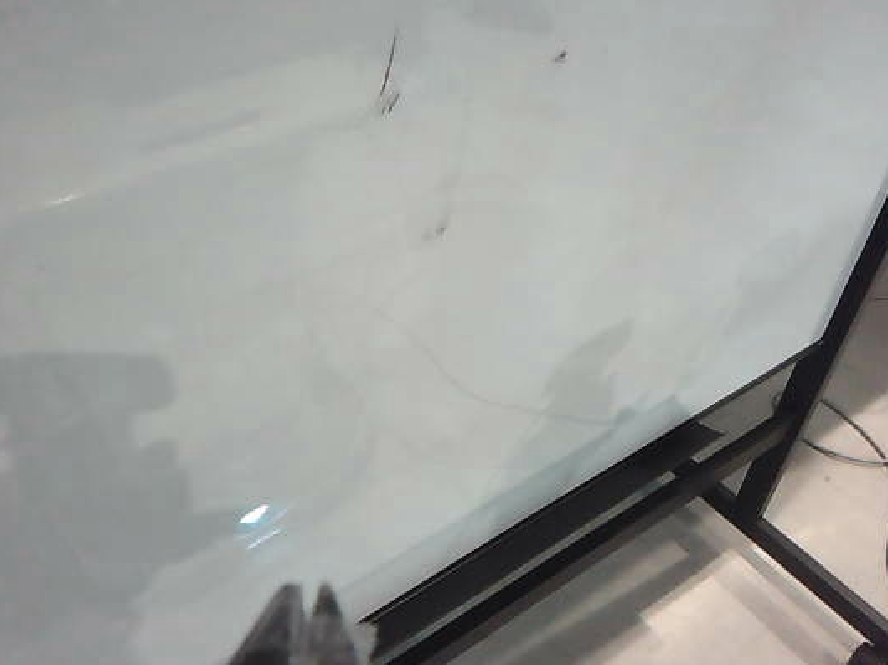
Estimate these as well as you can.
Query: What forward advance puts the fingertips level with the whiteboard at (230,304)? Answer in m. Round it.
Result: 0.27 metres
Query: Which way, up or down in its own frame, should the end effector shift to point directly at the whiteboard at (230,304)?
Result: down
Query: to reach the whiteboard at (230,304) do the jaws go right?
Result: no
